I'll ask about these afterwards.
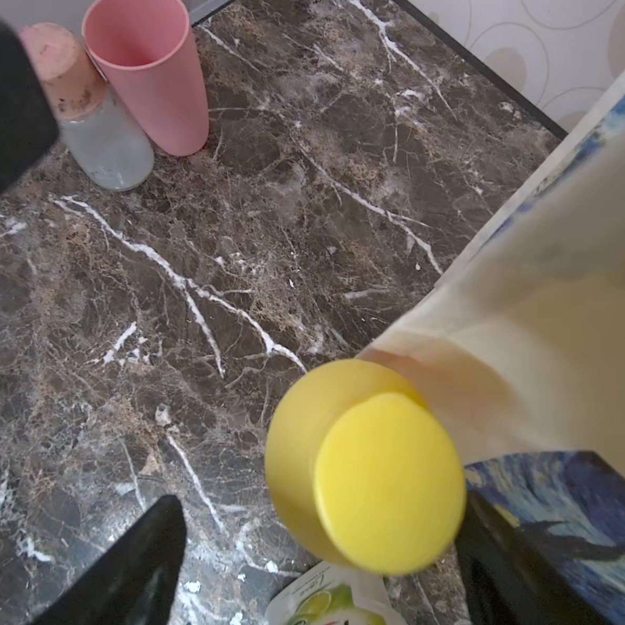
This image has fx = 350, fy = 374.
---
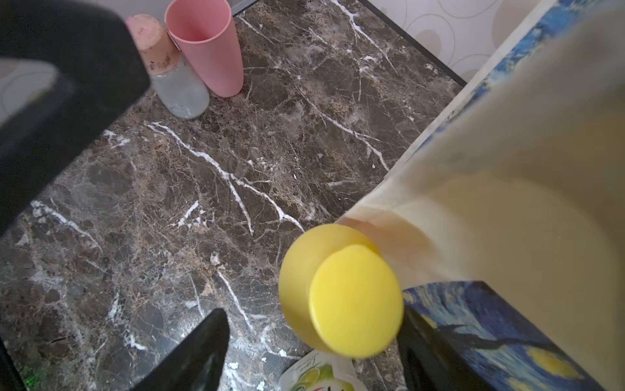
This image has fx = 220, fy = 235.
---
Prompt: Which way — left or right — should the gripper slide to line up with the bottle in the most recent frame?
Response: left

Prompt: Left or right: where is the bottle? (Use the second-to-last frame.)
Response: left

